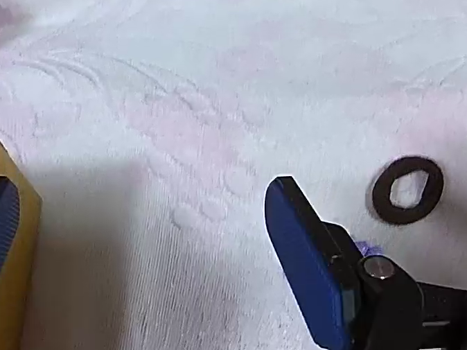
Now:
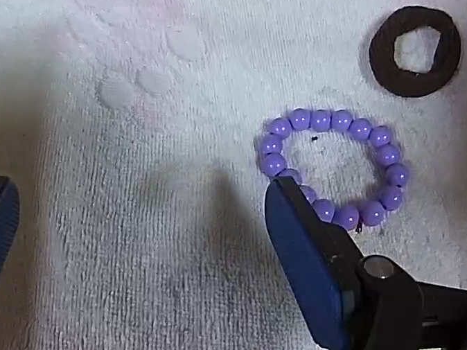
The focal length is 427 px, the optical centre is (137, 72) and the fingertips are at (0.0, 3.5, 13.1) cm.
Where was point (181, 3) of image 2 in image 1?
[235, 151]
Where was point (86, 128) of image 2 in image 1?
[162, 242]
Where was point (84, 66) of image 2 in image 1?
[161, 196]
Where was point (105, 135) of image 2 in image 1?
[176, 248]
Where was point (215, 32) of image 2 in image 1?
[260, 175]
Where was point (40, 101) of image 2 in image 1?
[125, 219]
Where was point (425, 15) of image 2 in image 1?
[418, 162]
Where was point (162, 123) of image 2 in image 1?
[218, 241]
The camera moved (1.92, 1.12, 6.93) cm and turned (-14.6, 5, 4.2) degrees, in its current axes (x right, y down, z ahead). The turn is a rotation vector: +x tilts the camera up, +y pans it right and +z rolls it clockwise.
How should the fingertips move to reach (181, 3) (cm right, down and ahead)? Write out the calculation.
In image 1: (235, 151)
Lens distortion: too large to triangulate
Depth ≈ 20.3 cm
Right of the camera = (x − centre x) × depth ÷ focal length = (181 − 137) × 20.3 ÷ 427 = 2.1 cm
Down from the camera = (y − centre y) × depth ÷ focal length = (3 − 72) × 20.3 ÷ 427 = -3.3 cm
Offset = (right, down, depth) − fingertips = (2.1, -3.3, 20.3) − (0.0, 3.5, 13.1) = (2.1, -6.8, 7.2) cm
Would the fingertips close on that exact spot? no
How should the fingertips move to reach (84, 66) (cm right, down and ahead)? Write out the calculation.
In image 1: (161, 196)
Lens distortion: small
Without the rotation = (161, 196) rotated by (14.6, -5, -4.2) degrees = (128, 83)
Disparity in x = 128 − 84 = 44 px
Pixels from centre = 128 − 137 = -9 px
Depth = (focal length × move right − pixels from centre × move ahead) ÷ disparity = (427 × 1.92 − (-9) × 6.93) ÷ 44 = (819.84 − (-62.37)) ÷ 44 = 882.21 ÷ 44 = 20.1 cm
Right of the camera = (x − centre x) × depth ÷ focal length = (84 − 137) × 20.1 ÷ 427 = -2.5 cm
Down from the camera = (y − centre y) × depth ÷ focal length = (66 − 72) × 20.1 ÷ 427 = -0.3 cm
Offset = (right, down, depth) − fingertips = (-2.5, -0.3, 20.1) − (0.0, 3.5, 13.1) = (-2.5, -3.8, 7.0) cm
Would the fingertips close on that exact spot? no
